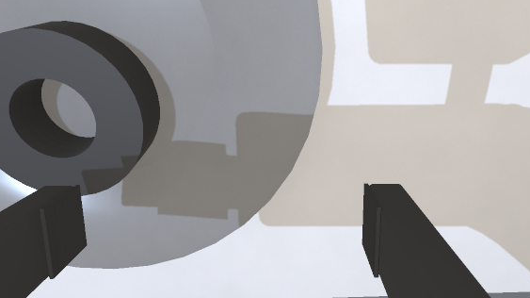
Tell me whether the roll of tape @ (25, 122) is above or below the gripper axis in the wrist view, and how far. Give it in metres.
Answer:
0.03 up
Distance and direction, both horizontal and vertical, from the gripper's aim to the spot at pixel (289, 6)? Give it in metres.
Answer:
0.02 right / 0.07 up
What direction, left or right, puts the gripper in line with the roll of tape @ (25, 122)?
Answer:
left
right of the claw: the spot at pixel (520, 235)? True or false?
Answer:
True.
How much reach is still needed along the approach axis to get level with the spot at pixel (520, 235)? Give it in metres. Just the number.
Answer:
0.05
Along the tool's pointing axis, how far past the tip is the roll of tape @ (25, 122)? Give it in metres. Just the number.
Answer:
0.02
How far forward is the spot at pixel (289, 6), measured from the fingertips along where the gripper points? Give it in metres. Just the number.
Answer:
0.01
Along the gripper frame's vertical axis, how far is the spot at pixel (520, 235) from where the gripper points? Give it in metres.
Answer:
0.03 down
